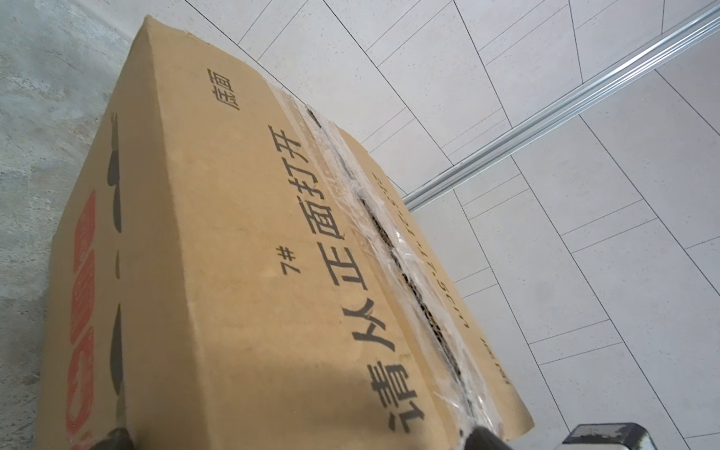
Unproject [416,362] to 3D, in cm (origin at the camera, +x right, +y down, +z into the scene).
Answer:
(2.1, 5.0, 13.5)

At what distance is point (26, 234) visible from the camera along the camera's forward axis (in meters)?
0.210

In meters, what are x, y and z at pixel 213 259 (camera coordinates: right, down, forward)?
(-0.044, 0.010, 0.096)

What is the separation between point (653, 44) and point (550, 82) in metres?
0.160

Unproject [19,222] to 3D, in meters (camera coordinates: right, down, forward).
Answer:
(-0.248, -0.003, 0.209)

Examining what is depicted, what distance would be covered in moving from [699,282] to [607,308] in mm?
119

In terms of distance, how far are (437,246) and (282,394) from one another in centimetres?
81.3

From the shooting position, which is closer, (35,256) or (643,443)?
(643,443)

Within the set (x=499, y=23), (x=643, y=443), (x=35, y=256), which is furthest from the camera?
(x=499, y=23)

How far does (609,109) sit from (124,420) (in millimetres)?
909

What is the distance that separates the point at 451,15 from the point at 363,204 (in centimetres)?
49.0

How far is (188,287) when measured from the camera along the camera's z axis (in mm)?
85

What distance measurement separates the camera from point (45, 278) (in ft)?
0.680

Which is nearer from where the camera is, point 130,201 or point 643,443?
point 130,201

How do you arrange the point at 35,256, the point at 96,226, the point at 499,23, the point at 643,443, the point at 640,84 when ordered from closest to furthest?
the point at 96,226 < the point at 643,443 < the point at 35,256 < the point at 499,23 < the point at 640,84

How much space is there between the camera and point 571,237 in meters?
0.742

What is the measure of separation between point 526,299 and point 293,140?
2.288 feet

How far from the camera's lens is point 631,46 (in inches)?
28.92

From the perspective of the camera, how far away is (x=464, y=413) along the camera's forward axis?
0.137 metres

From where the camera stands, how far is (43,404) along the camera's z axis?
152 millimetres

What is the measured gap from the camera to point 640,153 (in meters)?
0.728

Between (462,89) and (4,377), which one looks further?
(462,89)

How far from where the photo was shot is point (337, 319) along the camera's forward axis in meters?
0.120
